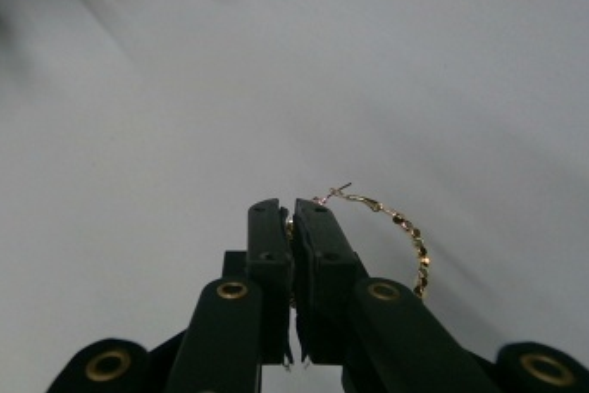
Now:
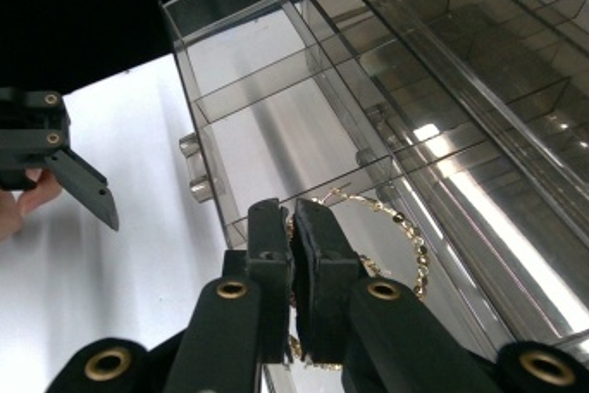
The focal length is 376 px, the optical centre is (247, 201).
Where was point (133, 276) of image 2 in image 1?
[22, 12]
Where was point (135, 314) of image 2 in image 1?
[28, 26]
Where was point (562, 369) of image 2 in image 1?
on the gripper
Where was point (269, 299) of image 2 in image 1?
on the gripper
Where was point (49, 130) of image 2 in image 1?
out of view
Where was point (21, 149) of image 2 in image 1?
out of view
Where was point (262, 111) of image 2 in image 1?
out of view
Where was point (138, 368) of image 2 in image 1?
on the gripper
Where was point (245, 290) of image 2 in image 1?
on the gripper
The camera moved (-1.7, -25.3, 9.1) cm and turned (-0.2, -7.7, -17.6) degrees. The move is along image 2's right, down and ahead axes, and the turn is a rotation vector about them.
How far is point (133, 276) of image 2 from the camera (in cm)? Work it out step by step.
Match in image 1: (22, 12)
Lens distortion: small
Corrected for the turn = (22, 12) rotated by (0.2, 7.7, 17.6) degrees = (147, -27)
Parallax in y = -27 - 276 = -303 px
Pixels from centre = -27 - 201 = -228 px
Depth = (focal length · move down - pixels from centre · move ahead) / parallax = (376 · (-25.3) - (-228) · 9.1) / (-303) = (-9512.8 - (-2074.8)) / (-303) = -7438 / (-303) = 24.5 cm
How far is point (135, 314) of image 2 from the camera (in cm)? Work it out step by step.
Match in image 1: (28, 26)
Lens distortion: small
Corrected for the turn = (28, 26) rotated by (0.2, 7.7, 17.6) degrees = (148, -13)
Parallax in y = -13 - 314 = -327 px
Pixels from centre = -13 - 201 = -214 px
Depth = (focal length · move down - pixels from centre · move ahead) / parallax = (376 · (-25.3) - (-214) · 9.1) / (-327) = (-9512.8 - (-1947.4)) / (-327) = -7565.4 / (-327) = 23.1 cm
